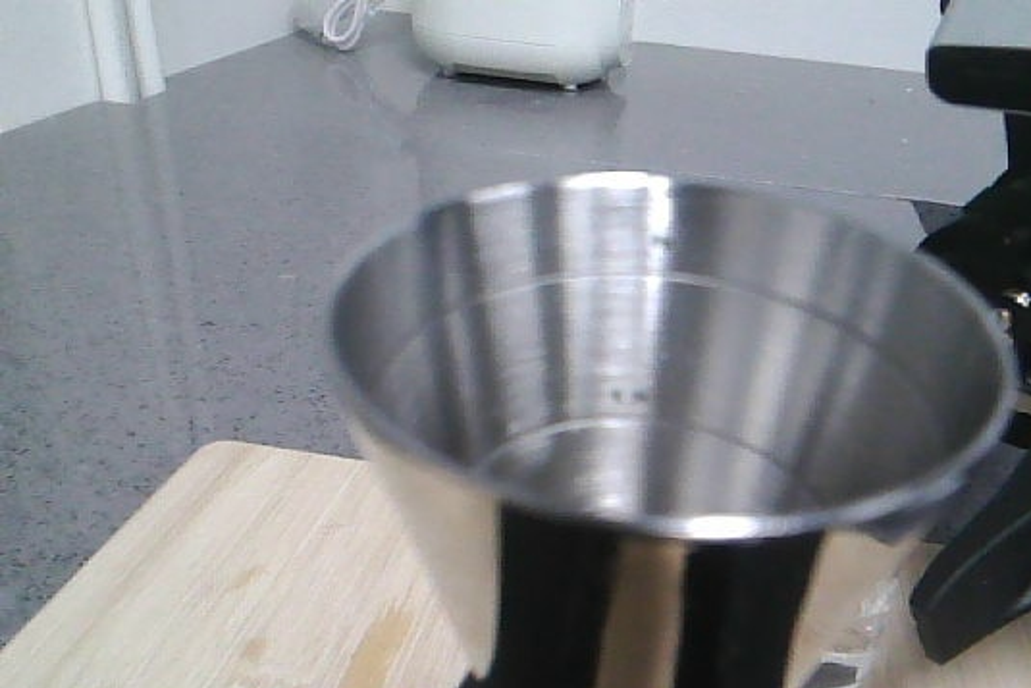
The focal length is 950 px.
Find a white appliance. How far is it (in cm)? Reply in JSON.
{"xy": [521, 29], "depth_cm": 89.2}
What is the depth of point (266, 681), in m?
0.235
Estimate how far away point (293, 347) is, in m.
0.425
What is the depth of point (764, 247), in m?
0.100
